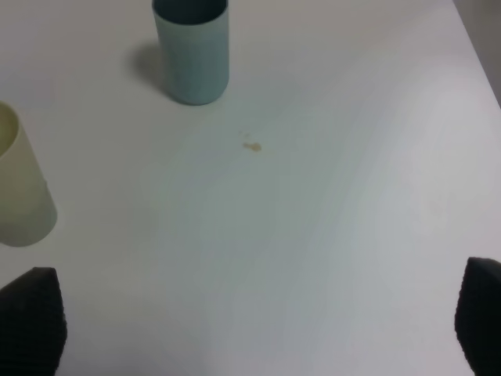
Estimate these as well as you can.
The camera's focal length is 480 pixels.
Prompt: In the image, to point at the teal cup at pixel (192, 48), up or down for the end effector?
Response: up

Prompt: left or right to line up w/ the pale green cup at pixel (19, 189)?
Response: left

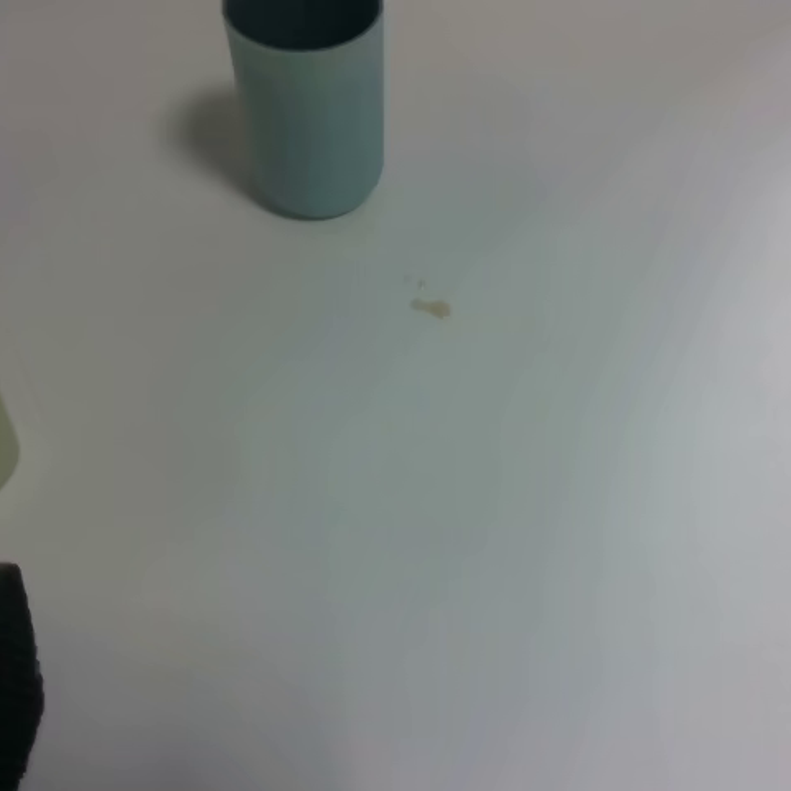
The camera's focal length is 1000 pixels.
Prompt: In the image, to point at the teal cup, up or down for the end effector?
Response: up

Prompt: left or right to line up w/ the teal cup?
Response: left

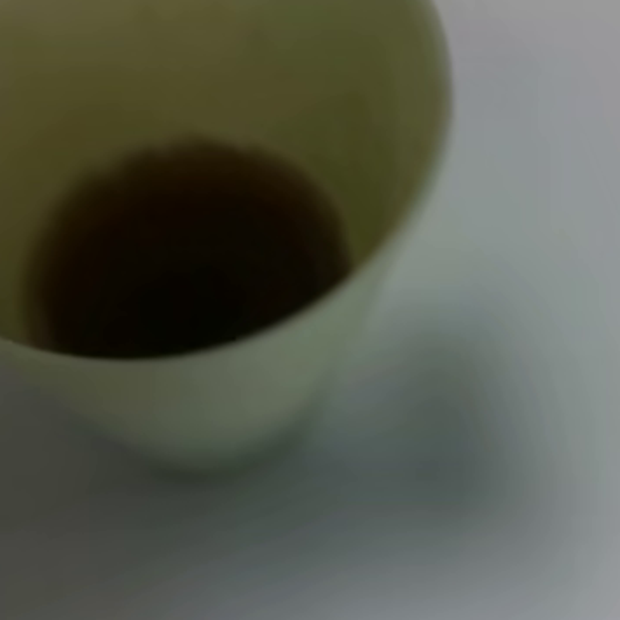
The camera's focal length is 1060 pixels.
Prompt: left or right to line up w/ the little dark brown beverage at pixel (182, 252)?
Response: left

